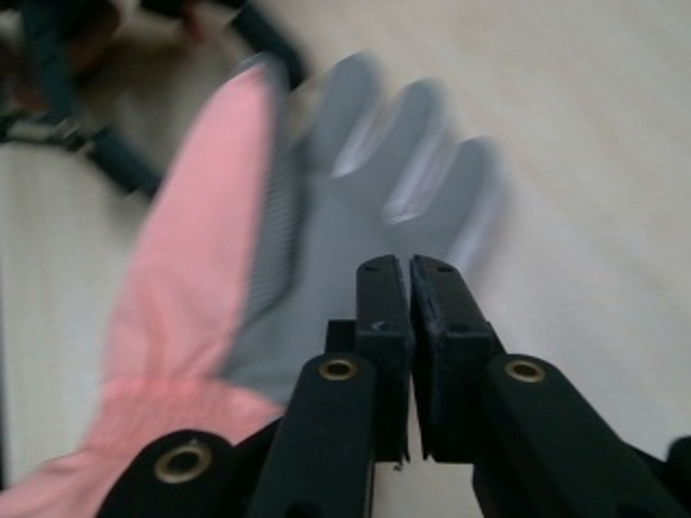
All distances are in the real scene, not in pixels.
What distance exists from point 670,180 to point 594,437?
0.566 feet

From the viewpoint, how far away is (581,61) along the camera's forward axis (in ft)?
0.72

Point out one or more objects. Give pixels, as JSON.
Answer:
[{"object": "blurred grey palm", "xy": [331, 268]}]

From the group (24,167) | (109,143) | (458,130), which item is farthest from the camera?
(24,167)

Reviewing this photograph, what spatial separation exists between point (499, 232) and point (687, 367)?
0.251ft

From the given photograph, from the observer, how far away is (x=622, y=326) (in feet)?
0.52

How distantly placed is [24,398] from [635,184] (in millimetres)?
247

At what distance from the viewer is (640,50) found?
0.717 ft

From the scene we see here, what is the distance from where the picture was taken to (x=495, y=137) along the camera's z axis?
20.3 centimetres

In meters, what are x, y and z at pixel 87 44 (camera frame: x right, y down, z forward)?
(-0.121, -0.101, 0.222)

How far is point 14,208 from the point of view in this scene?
8.49 inches

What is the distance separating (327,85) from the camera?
0.635ft

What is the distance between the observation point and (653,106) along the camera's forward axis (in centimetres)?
20.2

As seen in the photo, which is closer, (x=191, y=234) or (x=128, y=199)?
(x=191, y=234)

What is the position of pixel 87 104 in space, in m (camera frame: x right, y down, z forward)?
(-0.133, -0.080, 0.243)

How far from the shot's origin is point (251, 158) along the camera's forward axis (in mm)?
147

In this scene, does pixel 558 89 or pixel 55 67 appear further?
pixel 558 89
